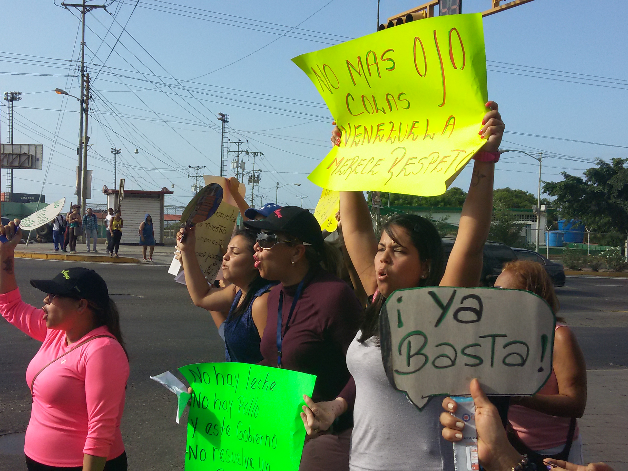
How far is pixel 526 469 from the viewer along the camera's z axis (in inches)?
58.2

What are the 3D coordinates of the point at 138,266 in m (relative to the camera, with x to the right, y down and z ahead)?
(-5.71, 1.00, 20.32)

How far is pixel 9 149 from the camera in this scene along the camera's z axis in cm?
3137

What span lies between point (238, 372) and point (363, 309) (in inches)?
23.3

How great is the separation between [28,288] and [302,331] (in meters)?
12.2

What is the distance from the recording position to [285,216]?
2851mm

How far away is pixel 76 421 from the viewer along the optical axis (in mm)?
2633

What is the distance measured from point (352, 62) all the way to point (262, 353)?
130 centimetres

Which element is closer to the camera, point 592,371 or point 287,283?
point 287,283

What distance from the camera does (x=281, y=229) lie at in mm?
2795

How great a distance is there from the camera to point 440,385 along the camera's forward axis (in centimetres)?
156

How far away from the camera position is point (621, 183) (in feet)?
99.1

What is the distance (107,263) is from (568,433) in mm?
19783

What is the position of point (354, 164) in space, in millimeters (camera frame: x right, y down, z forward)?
(156, -271, 2375)

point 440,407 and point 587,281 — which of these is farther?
point 587,281

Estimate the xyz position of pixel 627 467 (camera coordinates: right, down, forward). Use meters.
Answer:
(2.29, 1.69, 4.56)

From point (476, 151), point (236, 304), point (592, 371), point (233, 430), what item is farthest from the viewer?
point (592, 371)

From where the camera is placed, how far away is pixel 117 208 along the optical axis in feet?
112

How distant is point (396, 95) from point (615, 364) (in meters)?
7.82

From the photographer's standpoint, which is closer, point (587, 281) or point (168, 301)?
point (168, 301)

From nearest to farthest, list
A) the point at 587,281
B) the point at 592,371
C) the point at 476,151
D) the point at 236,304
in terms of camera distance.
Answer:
the point at 476,151 < the point at 236,304 < the point at 592,371 < the point at 587,281

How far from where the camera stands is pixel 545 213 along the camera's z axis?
42714 millimetres

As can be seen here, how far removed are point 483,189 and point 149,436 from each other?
4004 millimetres
